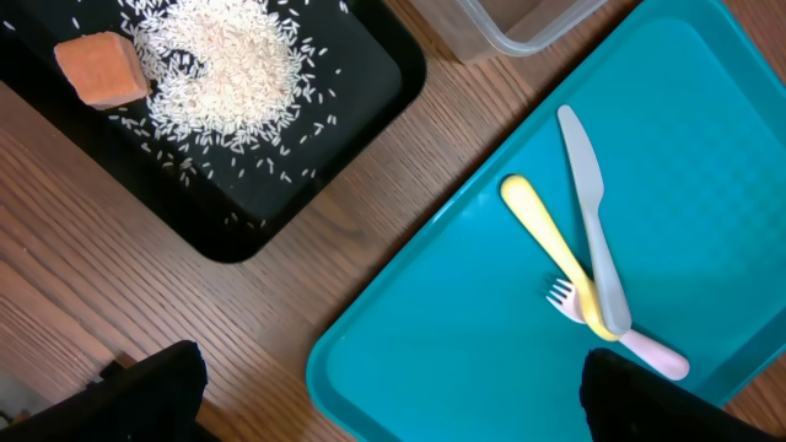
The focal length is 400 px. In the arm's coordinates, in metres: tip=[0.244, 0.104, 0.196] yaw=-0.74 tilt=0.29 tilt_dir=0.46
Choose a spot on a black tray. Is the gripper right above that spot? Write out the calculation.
Black tray: pixel (375, 53)
Spot straight below the gripper: (363, 217)
Gap right in the picture ≈ 0.009 m
Gap up in the picture ≈ 0.114 m
Picture right, in the arm's axes = (cos(yaw), sin(yaw)) = (cos(-0.74), sin(-0.74)) = (0.738, -0.674)
Picture up, in the arm's axes = (-sin(yaw), cos(yaw)) = (0.674, 0.738)
Move = gap right · picture right + gap up · picture up = 0.009 · (0.738, -0.674) + 0.114 · (0.674, 0.738) = (0.083, 0.078) m
New position = tip + move = (0.244, 0.104) + (0.083, 0.078) = (0.327, 0.182) m
Distance to move = √(0.083² + 0.078²) = 0.114 m
Lined up (within 0.02 m)? 0.114 ≥ 0.02, so no
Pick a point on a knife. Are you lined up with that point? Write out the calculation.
Knife: pixel (615, 312)
Spot straight below the gripper: (363, 217)
Gap right in the picture ≈ 0.198 m
Gap up in the picture ≈ -0.076 m
Picture right, in the arm's axes = (cos(yaw), sin(yaw)) = (cos(-0.74), sin(-0.74)) = (0.738, -0.674)
Picture up, in the arm's axes = (-sin(yaw), cos(yaw)) = (0.674, 0.738)
Move = gap right · picture right + gap up · picture up = 0.198 · (0.738, -0.674) + (-0.076) · (0.674, 0.738) = (0.095, -0.190) m
New position = tip + move = (0.244, 0.104) + (0.095, -0.190) = (0.339, -0.086) m
Distance to move = √(0.095² + (-0.190)²) = 0.212 m
Lined up (within 0.02 m)? 0.212 ≥ 0.02, so no
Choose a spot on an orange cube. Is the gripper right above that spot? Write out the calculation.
Orange cube: pixel (96, 57)
Spot straight below the gripper: (363, 217)
Gap right in the picture ≈ -0.157 m
Gap up in the picture ≈ 0.102 m
Picture right, in the arm's axes = (cos(yaw), sin(yaw)) = (cos(-0.74), sin(-0.74)) = (0.738, -0.674)
Picture up, in the arm's axes = (-sin(yaw), cos(yaw)) = (0.674, 0.738)
Move = gap right · picture right + gap up · picture up = -0.157 · (0.738, -0.674) + 0.102 · (0.674, 0.738) = (-0.047, 0.181) m
New position = tip + move = (0.244, 0.104) + (-0.047, 0.181) = (0.197, 0.285) m
Distance to move = √((-0.047)² + 0.181²) = 0.187 m
Lined up (within 0.02 m)? 0.187 ≥ 0.02, so no
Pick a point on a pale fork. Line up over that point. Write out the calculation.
Pale fork: pixel (665, 360)
Spot straight below the gripper: (363, 217)
Gap right in the picture ≈ 0.254 m
Gap up in the picture ≈ -0.124 m
Picture right, in the arm's axes = (cos(yaw), sin(yaw)) = (cos(-0.74), sin(-0.74)) = (0.738, -0.674)
Picture up, in the arm's axes = (-sin(yaw), cos(yaw)) = (0.674, 0.738)
Move = gap right · picture right + gap up · picture up = 0.254 · (0.738, -0.674) + (-0.124) · (0.674, 0.738) = (0.104, -0.263) m
New position = tip + move = (0.244, 0.104) + (0.104, -0.263) = (0.348, -0.159) m
Distance to move = √(0.104² + (-0.263)²) = 0.283 m
Already lined up (within 0.02 m)? 0.283 ≥ 0.02, so no
